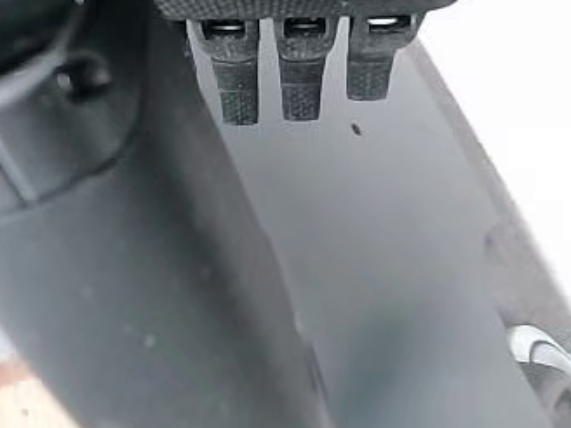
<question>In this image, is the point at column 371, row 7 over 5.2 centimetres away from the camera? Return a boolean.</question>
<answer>true</answer>
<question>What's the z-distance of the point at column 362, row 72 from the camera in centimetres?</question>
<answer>15.0 centimetres</answer>
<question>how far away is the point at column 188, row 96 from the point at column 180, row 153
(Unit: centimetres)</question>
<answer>0.9 centimetres</answer>
